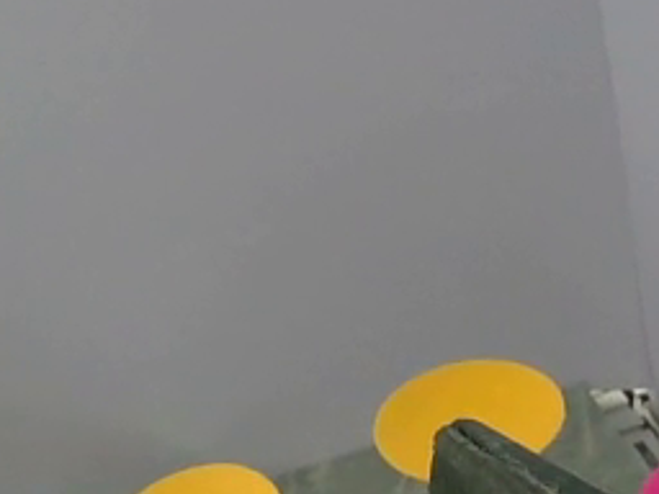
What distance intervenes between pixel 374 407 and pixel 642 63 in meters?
0.351

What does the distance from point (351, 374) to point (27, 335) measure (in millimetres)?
271

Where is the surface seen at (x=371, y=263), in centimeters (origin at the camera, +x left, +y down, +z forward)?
(-3.1, 1.4, 81.3)

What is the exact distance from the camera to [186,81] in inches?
28.37

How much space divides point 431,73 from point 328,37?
80 mm

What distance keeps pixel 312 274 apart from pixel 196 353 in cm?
11.7

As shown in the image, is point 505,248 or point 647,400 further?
point 647,400

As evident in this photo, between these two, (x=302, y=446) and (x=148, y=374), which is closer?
(x=148, y=374)

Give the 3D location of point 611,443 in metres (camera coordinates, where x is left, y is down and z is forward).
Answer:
(-0.220, 0.157, 0.835)

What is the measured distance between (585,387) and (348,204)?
10.98 inches

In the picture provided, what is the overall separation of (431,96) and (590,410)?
30.7 cm

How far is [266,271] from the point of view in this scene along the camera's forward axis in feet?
2.627

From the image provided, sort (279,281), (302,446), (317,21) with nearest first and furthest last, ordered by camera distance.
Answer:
(317,21)
(279,281)
(302,446)

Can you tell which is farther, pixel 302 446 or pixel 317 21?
pixel 302 446

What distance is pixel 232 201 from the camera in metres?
0.768

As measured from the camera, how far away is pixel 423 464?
1.306 feet

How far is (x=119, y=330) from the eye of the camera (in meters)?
0.804

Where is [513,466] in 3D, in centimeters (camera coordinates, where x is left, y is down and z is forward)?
(-2.1, 2.6, 12.0)

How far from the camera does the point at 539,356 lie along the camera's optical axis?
879 millimetres

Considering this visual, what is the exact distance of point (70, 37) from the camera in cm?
69.2

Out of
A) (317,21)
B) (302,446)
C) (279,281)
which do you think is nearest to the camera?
(317,21)

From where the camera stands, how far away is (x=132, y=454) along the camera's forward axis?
86.0cm

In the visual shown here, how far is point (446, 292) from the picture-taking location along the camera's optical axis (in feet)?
2.741
